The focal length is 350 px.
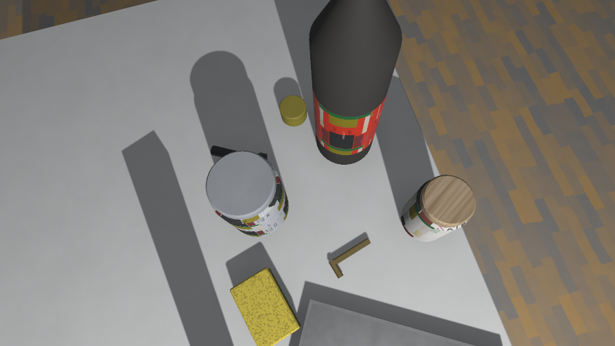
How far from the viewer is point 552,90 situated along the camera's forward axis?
1.505 meters

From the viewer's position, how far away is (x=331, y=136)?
0.452 m

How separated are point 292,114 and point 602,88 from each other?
162.4 centimetres

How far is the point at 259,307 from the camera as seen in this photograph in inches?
17.80

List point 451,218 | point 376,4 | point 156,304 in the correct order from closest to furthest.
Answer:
point 376,4 < point 451,218 < point 156,304

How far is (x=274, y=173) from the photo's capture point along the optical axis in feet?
1.386

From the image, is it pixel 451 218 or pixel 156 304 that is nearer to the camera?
pixel 451 218

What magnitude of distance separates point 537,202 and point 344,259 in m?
1.201

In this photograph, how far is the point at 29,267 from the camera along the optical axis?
20.13 inches

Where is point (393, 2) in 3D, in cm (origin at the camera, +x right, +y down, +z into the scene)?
(42.0, -83.2, 170.3)

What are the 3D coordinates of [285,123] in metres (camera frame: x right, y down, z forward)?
(-0.036, -0.080, 0.563)

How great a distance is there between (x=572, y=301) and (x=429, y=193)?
123.3cm

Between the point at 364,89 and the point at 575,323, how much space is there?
4.507ft

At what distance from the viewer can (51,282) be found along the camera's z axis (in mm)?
503

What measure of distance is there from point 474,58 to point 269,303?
154.4 cm

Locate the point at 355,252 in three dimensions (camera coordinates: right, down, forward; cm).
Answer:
(6.7, 11.1, 48.9)

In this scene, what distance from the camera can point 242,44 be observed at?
620mm

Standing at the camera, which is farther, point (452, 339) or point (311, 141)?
point (311, 141)

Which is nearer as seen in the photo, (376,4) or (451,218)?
(376,4)

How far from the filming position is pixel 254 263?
49.6 centimetres

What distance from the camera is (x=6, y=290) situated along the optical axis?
19.79 inches

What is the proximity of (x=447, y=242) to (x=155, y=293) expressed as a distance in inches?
16.38

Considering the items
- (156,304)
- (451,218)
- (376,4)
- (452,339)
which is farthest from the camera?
(156,304)
